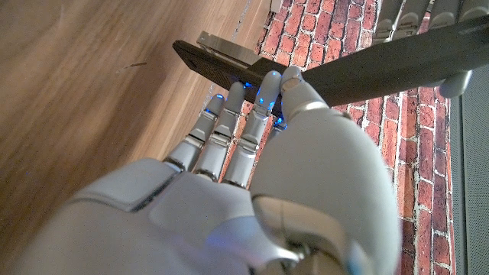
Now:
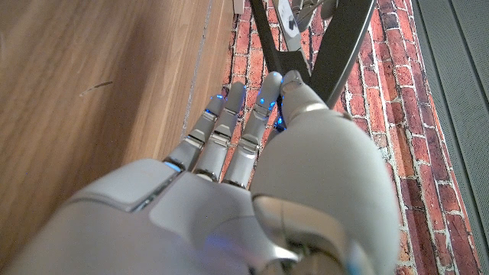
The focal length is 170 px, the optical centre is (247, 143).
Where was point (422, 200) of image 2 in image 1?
[414, 244]
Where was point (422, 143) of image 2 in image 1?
[428, 188]
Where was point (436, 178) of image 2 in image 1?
[434, 227]
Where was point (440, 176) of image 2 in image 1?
[438, 225]
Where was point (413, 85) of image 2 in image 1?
[434, 129]
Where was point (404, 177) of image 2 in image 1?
[402, 217]
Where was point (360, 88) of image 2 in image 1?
[378, 118]
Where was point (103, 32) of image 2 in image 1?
[148, 14]
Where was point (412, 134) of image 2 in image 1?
[420, 177]
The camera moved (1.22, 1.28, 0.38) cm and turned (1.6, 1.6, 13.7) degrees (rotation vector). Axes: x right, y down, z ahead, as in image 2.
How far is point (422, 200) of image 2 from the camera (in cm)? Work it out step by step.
In image 1: (414, 244)
Lens distortion: small, but non-square pixels can throw off triangulation
Estimated depth ≈ 55.8 cm
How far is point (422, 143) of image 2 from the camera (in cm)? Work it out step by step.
In image 1: (428, 188)
Lens distortion: small
With the camera's turn undone = (428, 188) rotated by (-1.6, -1.6, -13.7) degrees = (425, 149)
Shift in y = 149 - 143 = 6 px, too small to triangulate
Estimated depth ≈ 60.9 cm
